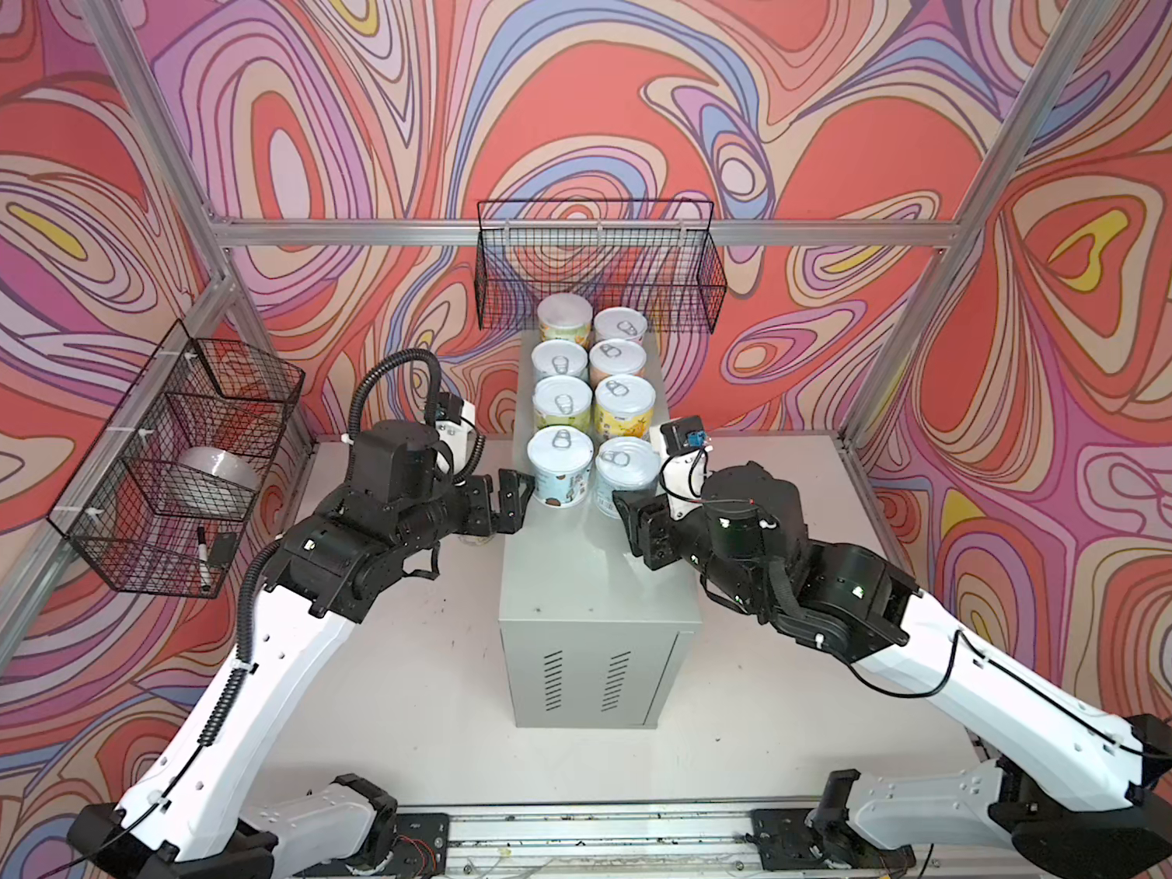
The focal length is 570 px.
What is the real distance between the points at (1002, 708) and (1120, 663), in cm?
44.6
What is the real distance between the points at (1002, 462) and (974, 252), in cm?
35.4
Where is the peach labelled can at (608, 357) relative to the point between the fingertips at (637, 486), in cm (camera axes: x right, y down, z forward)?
-2.2, -17.4, 12.0
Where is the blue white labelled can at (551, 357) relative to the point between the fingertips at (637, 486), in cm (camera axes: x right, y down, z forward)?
-9.8, -17.3, 11.8
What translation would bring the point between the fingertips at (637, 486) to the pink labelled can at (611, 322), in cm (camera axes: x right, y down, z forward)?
-1.3, -23.4, 16.9
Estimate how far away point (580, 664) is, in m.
0.667
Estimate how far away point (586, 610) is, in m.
0.588
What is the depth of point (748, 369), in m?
1.171
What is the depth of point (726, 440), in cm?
126.1
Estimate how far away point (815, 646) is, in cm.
43.8
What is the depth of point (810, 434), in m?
1.286
